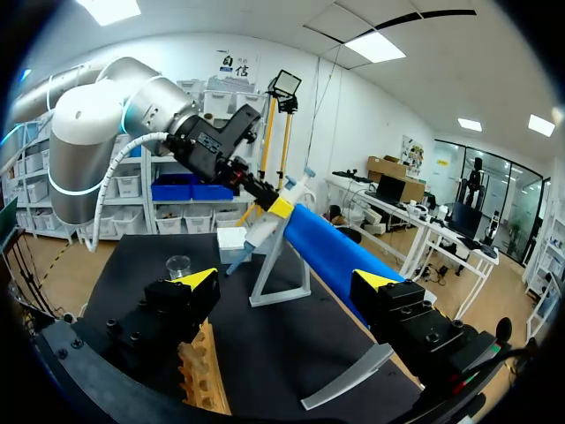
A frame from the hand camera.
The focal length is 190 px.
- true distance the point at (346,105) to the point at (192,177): 2.5 m.
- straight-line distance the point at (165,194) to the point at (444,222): 2.6 m.
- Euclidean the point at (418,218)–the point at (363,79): 2.6 m.
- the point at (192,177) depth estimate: 2.0 m.
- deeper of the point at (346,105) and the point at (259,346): The point at (346,105).
